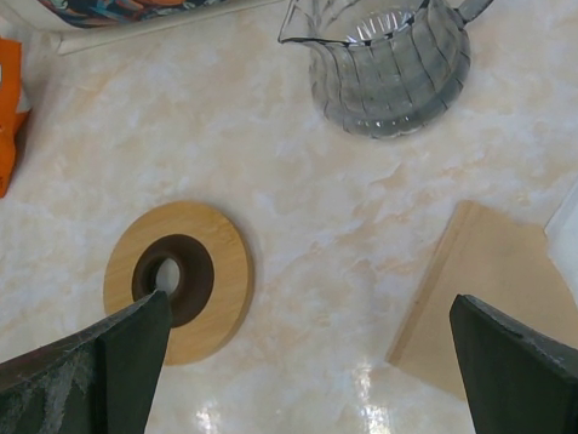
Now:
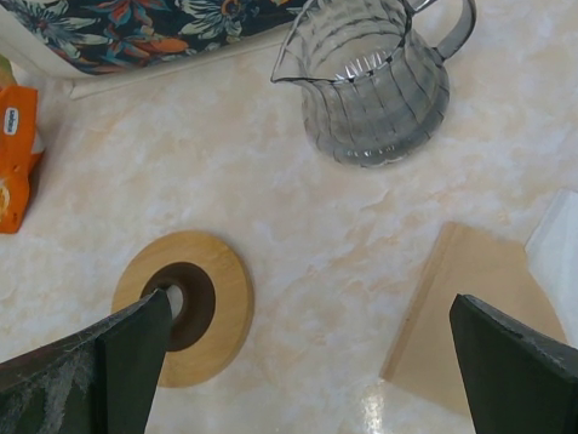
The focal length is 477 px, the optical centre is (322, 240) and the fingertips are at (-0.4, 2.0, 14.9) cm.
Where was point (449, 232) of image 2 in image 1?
[464, 211]
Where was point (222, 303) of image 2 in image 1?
[221, 279]
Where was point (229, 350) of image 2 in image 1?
[228, 329]
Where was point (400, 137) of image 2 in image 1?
[415, 107]
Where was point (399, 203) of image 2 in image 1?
[411, 178]
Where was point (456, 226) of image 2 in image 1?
[471, 205]
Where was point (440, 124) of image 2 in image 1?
[459, 93]
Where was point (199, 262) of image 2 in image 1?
[197, 235]
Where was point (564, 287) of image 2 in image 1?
out of view
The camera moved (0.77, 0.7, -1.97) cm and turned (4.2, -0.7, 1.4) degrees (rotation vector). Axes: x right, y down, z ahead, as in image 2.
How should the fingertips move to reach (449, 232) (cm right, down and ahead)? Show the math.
Match in image 1: (464, 211)
Lens distortion: small
With the camera's turn undone = (464, 211) rotated by (-4.2, 0.7, -1.4) degrees = (470, 242)
Parallax in x = 470 - 449 = 21 px
Pixels from centre = 470 - 322 = 148 px
Depth = (focal length · move right - pixels from centre · move ahead) / parallax = (477 · 0.77 - 148 · (-1.97)) / 21 = (367.29 - (-291.56)) / 21 = 658.85 / 21 = 31.4 cm
Right of the camera = (x - centre x) · depth / focal length = (449 - 322) · 31.4 / 477 = 8.4 cm
Down from the camera = (y - centre y) · depth / focal length = (232 - 240) · 31.4 / 477 = -0.5 cm
Offset = (right, down, depth) - fingertips = (8.4, -0.5, 31.4) - (-0.4, 2.0, 14.9) = (8.8, -2.5, 16.5) cm
Between the fingers? no
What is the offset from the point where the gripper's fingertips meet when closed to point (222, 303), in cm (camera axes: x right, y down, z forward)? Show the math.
Match in image 1: (221, 279)
Lens distortion: small
With the camera's turn undone = (221, 279) rotated by (-4.2, 0.7, -1.4) degrees = (228, 317)
Parallax in y = 317 - 303 = 14 px
Pixels from centre = 317 - 240 = 77 px
Depth = (focal length · move down - pixels from centre · move ahead) / parallax = (477 · 0.7 - 77 · (-1.97)) / 14 = (333.9 - (-151.69)) / 14 = 485.59 / 14 = 34.7 cm
Right of the camera = (x - centre x) · depth / focal length = (222 - 322) · 34.7 / 477 = -7.3 cm
Down from the camera = (y - centre y) · depth / focal length = (303 - 240) · 34.7 / 477 = 4.6 cm
Offset = (right, down, depth) - fingertips = (-7.3, 4.6, 34.7) - (-0.4, 2.0, 14.9) = (-6.9, 2.6, 19.8) cm
Between the fingers? no
